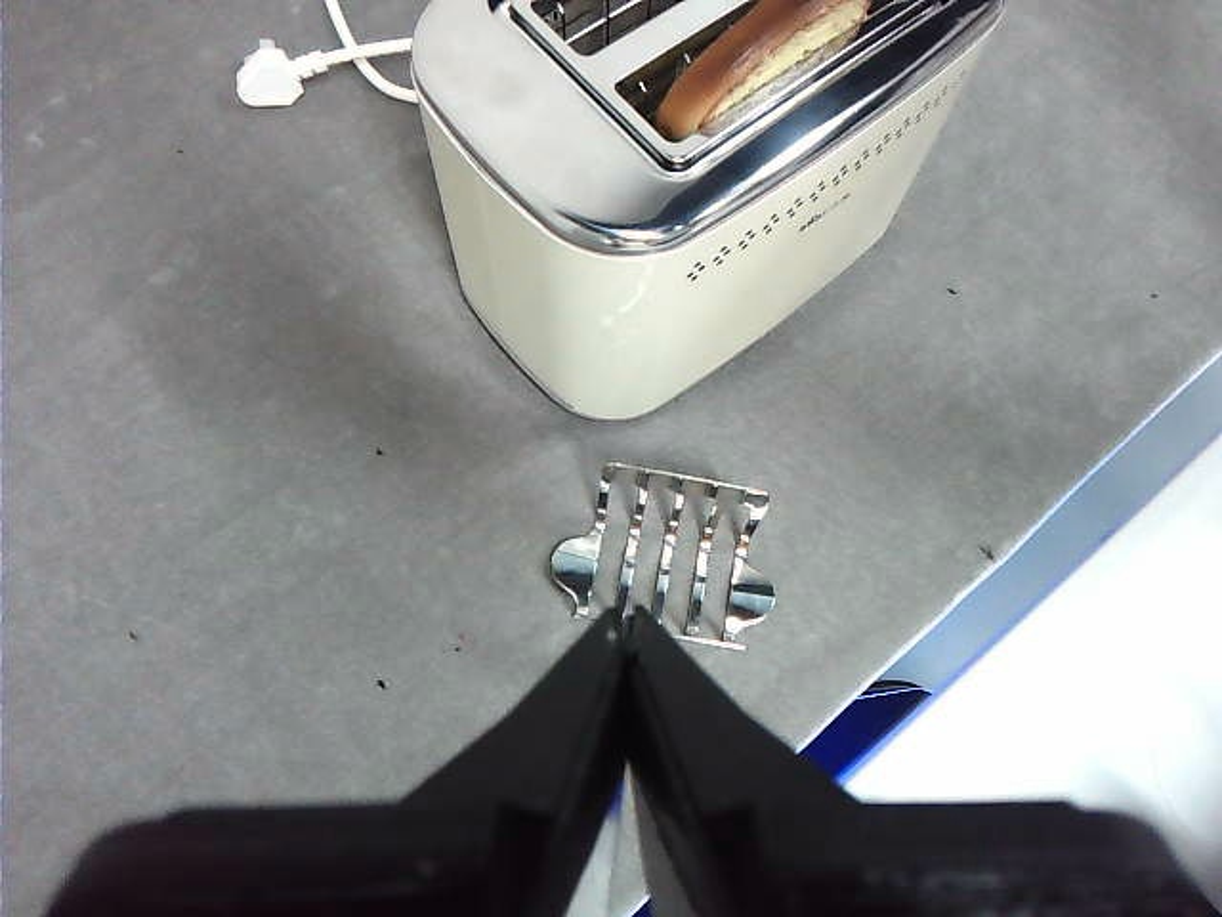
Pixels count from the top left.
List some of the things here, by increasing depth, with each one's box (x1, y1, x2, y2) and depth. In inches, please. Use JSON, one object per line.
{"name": "cream toaster", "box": [412, 0, 1002, 418], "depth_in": 12.7}
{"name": "bread slice", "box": [655, 0, 871, 139], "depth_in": 13.2}
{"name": "metal toast rack", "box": [552, 462, 775, 650], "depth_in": 18.2}
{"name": "white power plug", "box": [237, 38, 304, 107], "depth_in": 21.0}

